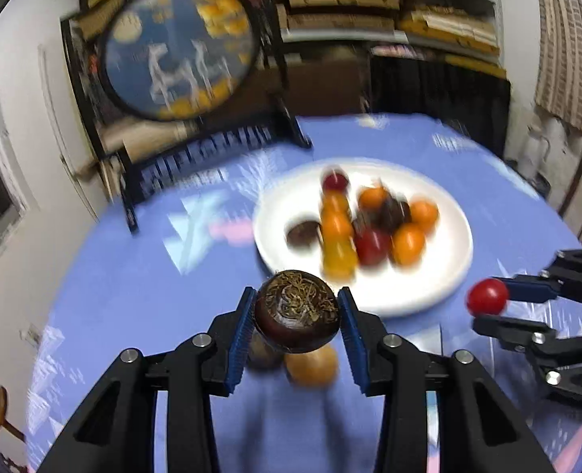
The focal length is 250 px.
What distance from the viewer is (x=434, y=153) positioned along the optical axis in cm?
41.8

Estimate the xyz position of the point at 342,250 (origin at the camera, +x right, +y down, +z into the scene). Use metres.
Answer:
(0.047, 0.013, 0.224)

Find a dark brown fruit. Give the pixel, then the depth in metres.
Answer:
(297,310), 0.100 metres

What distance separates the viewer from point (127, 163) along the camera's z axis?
355mm

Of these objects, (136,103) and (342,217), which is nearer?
(342,217)

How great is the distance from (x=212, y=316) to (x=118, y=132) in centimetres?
134.6

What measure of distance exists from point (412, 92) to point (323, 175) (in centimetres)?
99.2

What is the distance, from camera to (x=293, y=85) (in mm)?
1007

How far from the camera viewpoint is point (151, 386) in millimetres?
64

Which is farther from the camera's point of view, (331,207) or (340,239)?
(331,207)

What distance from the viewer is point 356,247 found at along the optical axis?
0.237 m

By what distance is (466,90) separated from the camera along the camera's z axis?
88.1cm

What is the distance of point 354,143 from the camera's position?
0.495 m

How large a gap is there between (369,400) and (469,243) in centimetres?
18.6

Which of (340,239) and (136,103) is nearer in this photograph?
(340,239)

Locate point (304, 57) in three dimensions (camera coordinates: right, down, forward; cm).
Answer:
(6.1, -88.3, 98.3)

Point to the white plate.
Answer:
(440, 286)

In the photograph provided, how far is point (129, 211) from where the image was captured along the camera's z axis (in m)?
0.355

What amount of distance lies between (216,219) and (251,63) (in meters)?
0.311
